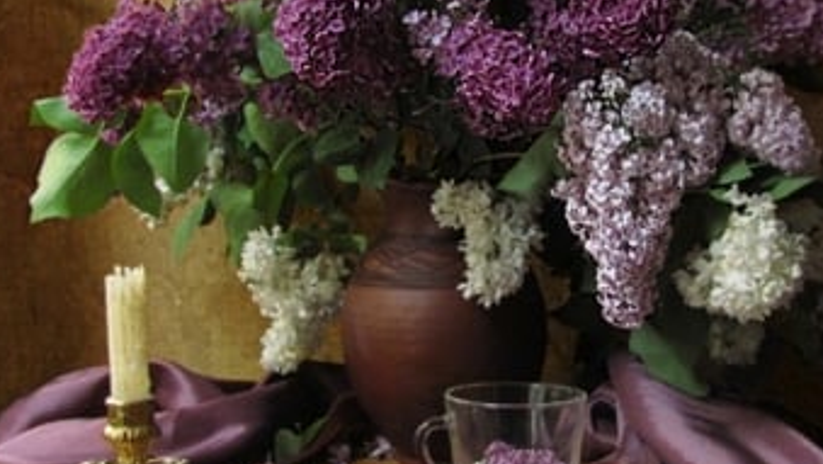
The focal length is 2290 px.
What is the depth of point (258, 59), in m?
1.591
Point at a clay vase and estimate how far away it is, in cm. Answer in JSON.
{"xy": [428, 321], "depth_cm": 161.8}
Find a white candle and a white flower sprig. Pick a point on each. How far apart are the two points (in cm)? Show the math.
White candle: pixel (127, 336), depth ≈ 148.5 cm
White flower sprig: pixel (290, 297), depth ≈ 170.3 cm
Difference across the image ≈ 8.6 cm
Depth difference = 170.3 − 148.5 = 21.8 cm
Straight-line distance = √(difference across the image² + depth difference²) = √(8.6² + 21.8²) = 23.4 cm
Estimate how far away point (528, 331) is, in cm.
164.8
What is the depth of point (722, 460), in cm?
150.1
